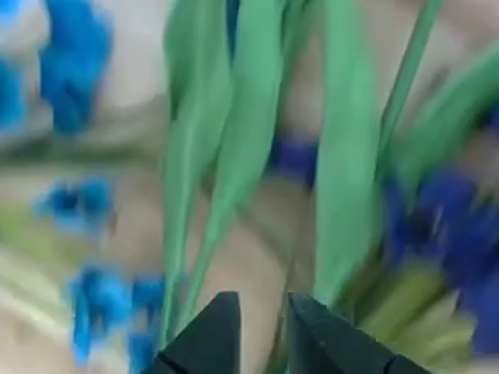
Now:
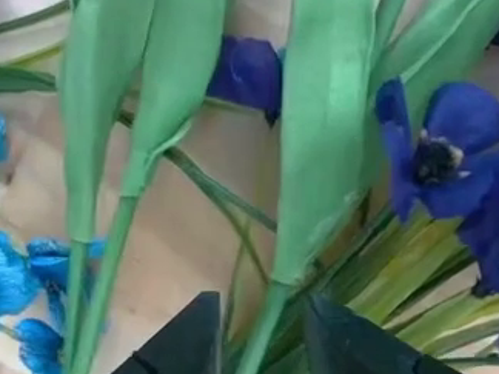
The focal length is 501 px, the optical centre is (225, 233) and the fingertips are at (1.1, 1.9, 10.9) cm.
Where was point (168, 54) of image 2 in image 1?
[237, 147]
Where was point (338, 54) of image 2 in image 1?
[353, 149]
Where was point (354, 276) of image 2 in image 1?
[375, 302]
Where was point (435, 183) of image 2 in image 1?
[427, 240]
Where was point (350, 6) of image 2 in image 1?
[361, 119]
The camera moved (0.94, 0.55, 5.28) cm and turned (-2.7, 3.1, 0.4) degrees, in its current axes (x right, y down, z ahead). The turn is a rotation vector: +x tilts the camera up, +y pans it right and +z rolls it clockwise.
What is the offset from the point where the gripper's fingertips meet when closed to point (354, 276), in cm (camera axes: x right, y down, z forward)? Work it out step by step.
Same point in image 1: (375, 302)
Lens distortion: small, but there's too little parallax to triangulate reliably
Depth ≈ 12.6 cm
Right of the camera = (x - centre x) * depth / focal length = (354 - 225) * 12.6 / 501 = 3.2 cm
Down from the camera = (y - centre y) * depth / focal length = (276 - 233) * 12.6 / 501 = 1.1 cm
From the fingertips = (right, down, depth) - fingertips = (3.2, 1.1, 12.6) - (1.1, 1.9, 10.9) = (2.1, -0.8, 1.7) cm
Between the fingers? no
